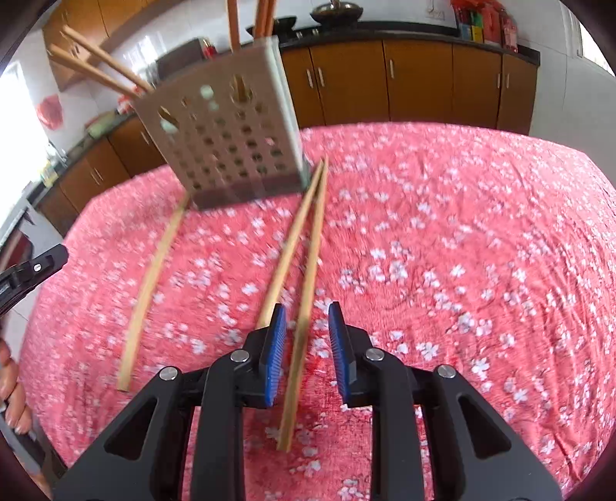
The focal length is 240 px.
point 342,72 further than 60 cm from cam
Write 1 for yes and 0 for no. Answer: 1
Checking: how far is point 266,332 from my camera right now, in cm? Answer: 9.5
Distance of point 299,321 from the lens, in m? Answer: 0.138
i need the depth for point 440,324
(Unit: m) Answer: 0.120
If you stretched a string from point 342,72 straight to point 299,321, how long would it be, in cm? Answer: 127.7
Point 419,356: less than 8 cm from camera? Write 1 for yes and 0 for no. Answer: 0
